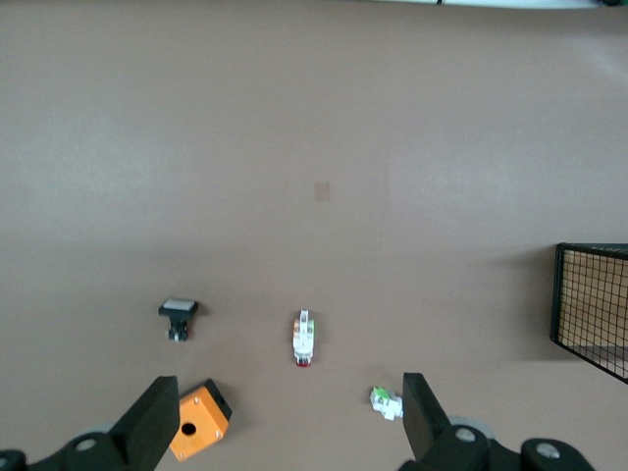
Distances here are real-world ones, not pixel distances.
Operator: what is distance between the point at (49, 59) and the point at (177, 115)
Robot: My estimate is 20.4 centimetres.
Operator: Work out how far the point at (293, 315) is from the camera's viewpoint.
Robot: Its depth is about 59.7 centimetres.
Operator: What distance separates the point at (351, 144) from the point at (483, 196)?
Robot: Close to 21.6 centimetres.
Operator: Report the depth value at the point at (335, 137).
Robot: The camera is 56.9 centimetres from the point at (335, 137).
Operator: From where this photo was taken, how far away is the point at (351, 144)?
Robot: It's 57.0 centimetres away.
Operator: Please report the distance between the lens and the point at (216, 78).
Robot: 56.1 centimetres from the camera.
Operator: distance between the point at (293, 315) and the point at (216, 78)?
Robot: About 37.6 centimetres.
